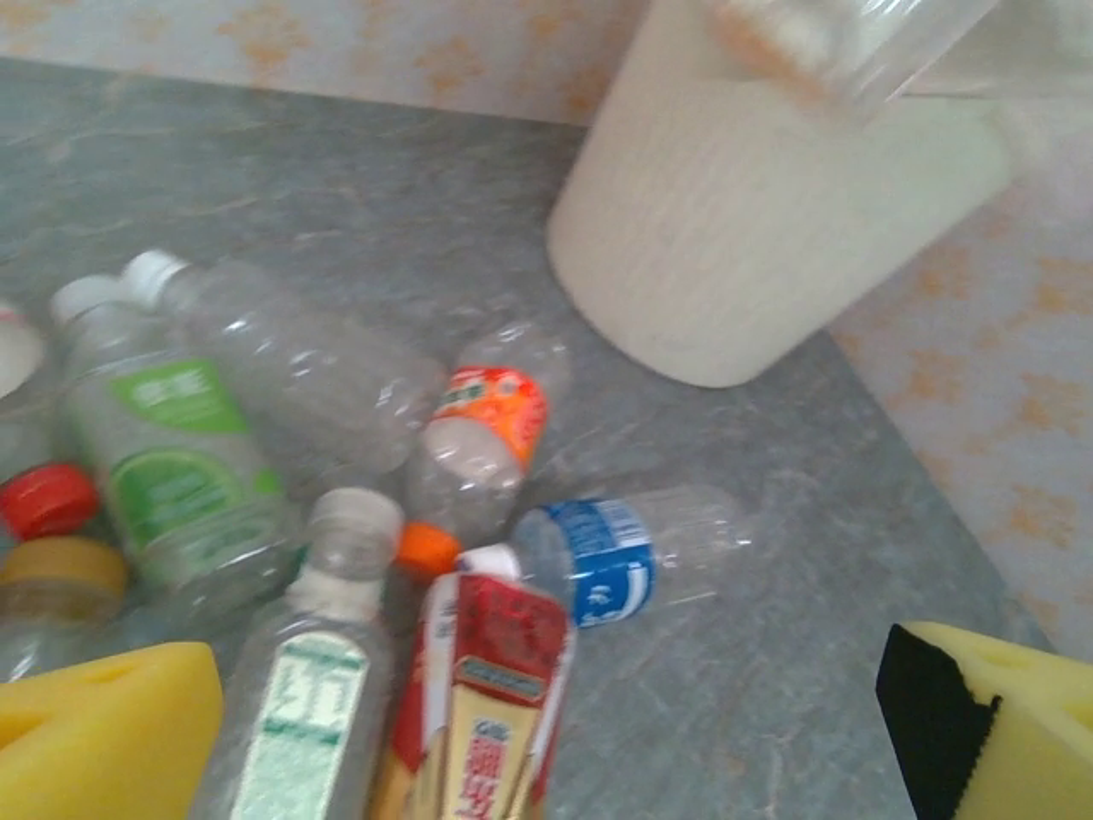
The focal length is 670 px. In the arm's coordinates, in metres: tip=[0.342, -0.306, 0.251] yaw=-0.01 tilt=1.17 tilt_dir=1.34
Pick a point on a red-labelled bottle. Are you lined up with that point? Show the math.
Red-labelled bottle: at (497, 692)
Going straight down, the gripper lands: below the image
Gap right in the image: about 0.060 m
Gap up in the image: about 0.044 m
Image right, in the arm's axes = (cos(yaw), sin(yaw)) = (cos(-0.01), sin(-0.01)) = (1.000, -0.010)
Image up, in the arm's axes = (-sin(yaw), cos(yaw)) = (0.010, 1.000)
Move = gap right * image right + gap up * image up = 0.060 * (1.000, -0.010) + 0.044 * (0.010, 1.000) = (0.060, 0.043) m
New position = tip + move = (0.342, -0.306) + (0.060, 0.043) = (0.402, -0.263) m
Length of the move = sqrt(0.060^2 + 0.043^2) = 0.074 m
Lined up (within 0.02 m)? 0.074 >= 0.02, so no
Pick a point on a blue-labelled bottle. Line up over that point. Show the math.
Blue-labelled bottle: at (624, 550)
Going straight down, the gripper lands: below the image
Gap right in the image: about 0.122 m
Gap up in the image: about 0.115 m
Image right, in the arm's axes = (cos(yaw), sin(yaw)) = (cos(-0.01), sin(-0.01)) = (1.000, -0.010)
Image up, in the arm's axes = (-sin(yaw), cos(yaw)) = (0.010, 1.000)
Move = gap right * image right + gap up * image up = 0.122 * (1.000, -0.010) + 0.115 * (0.010, 1.000) = (0.123, 0.114) m
New position = tip + move = (0.342, -0.306) + (0.123, 0.114) = (0.465, -0.192) m
Length of the move = sqrt(0.123^2 + 0.114^2) = 0.168 m
Lined up before moving (within 0.02 m)? 0.168 >= 0.02, so no
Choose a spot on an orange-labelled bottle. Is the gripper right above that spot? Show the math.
Orange-labelled bottle: at (482, 426)
Going straight down, the gripper lands: below the image
Gap right in the image: about 0.049 m
Gap up in the image: about 0.173 m
Image right, in the arm's axes = (cos(yaw), sin(yaw)) = (cos(-0.01), sin(-0.01)) = (1.000, -0.010)
Image up, in the arm's axes = (-sin(yaw), cos(yaw)) = (0.010, 1.000)
Move = gap right * image right + gap up * image up = 0.049 * (1.000, -0.010) + 0.173 * (0.010, 1.000) = (0.051, 0.173) m
New position = tip + move = (0.342, -0.306) + (0.051, 0.173) = (0.393, -0.133) m
Length of the move = sqrt(0.051^2 + 0.173^2) = 0.180 m
Lined up (within 0.02 m)? 0.180 >= 0.02, so no
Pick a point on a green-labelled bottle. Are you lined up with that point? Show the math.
Green-labelled bottle: at (163, 451)
Going straight down, the gripper lands: below the image
Gap right in the image: about -0.081 m
Gap up in the image: about 0.119 m
Image right, in the arm's axes = (cos(yaw), sin(yaw)) = (cos(-0.01), sin(-0.01)) = (1.000, -0.010)
Image up, in the arm's axes = (-sin(yaw), cos(yaw)) = (0.010, 1.000)
Move = gap right * image right + gap up * image up = -0.081 * (1.000, -0.010) + 0.119 * (0.010, 1.000) = (-0.080, 0.120) m
New position = tip + move = (0.342, -0.306) + (-0.080, 0.120) = (0.262, -0.186) m
Length of the move = sqrt((-0.080)^2 + 0.120^2) = 0.144 m
Lined up (within 0.02 m)? 0.144 >= 0.02, so no
